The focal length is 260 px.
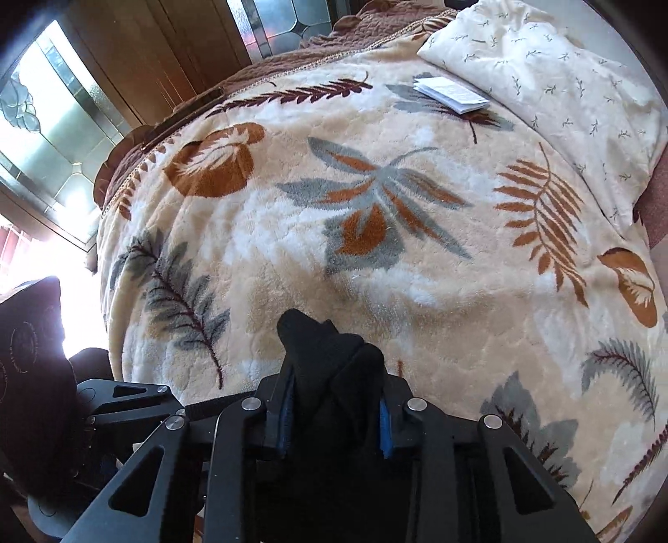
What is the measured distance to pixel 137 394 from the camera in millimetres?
110

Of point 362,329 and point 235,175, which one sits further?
point 235,175

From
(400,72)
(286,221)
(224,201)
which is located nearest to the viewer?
(286,221)

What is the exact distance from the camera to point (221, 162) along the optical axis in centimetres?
21.2

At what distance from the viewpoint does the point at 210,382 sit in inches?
6.32

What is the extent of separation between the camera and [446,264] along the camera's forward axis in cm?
17.1

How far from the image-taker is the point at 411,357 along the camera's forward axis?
0.519ft

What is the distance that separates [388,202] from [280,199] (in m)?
0.09

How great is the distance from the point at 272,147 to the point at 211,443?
241mm

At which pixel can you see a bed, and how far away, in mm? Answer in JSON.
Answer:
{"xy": [418, 267], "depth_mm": 171}

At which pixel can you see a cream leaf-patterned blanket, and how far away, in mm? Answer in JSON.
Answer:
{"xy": [292, 251], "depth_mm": 162}

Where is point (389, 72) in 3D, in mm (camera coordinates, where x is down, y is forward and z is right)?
(-307, 262, 84)

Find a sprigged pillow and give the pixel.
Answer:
[564,92]

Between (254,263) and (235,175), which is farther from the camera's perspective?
(235,175)

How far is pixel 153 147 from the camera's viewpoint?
0.28 meters

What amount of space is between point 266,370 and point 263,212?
12.1 cm

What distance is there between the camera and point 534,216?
0.18 meters

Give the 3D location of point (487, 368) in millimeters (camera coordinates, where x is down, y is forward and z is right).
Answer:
(56, 149, 110)

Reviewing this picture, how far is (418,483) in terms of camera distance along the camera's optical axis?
0.158 feet

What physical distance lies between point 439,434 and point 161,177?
33.5 centimetres
